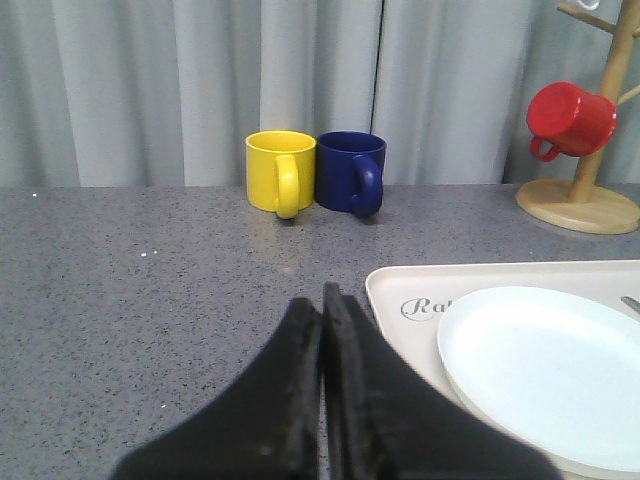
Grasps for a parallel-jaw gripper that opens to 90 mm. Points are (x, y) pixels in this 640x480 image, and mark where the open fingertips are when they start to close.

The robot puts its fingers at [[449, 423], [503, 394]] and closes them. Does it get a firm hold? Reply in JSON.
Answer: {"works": true}

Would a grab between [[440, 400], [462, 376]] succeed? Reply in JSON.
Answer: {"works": true}

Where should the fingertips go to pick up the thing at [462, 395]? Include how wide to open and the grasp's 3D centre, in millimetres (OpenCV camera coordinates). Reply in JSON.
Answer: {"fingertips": [[456, 415], [483, 395]], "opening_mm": 29, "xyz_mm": [102, 128, 338]}

